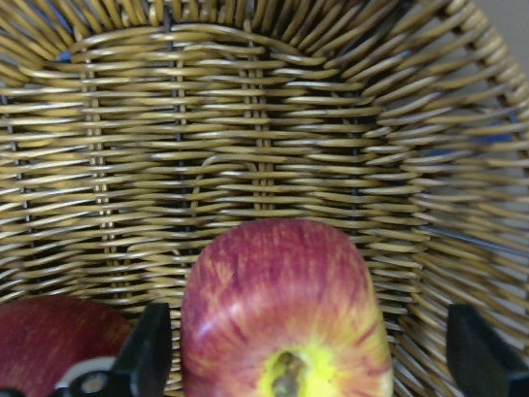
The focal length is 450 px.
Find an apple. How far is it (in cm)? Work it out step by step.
Position in the image: (283, 323)
Edge pixels: (181, 310), (380, 310)
Size in pixels = 380 - 181 = 199 px
True size ≈ 6.1 cm
Distance from the camera = focal length · true size / size in pixels = 450 · 6.1 / 199 = 13.8 cm
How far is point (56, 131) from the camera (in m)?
0.19
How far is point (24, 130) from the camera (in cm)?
19.2
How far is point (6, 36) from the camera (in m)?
0.17
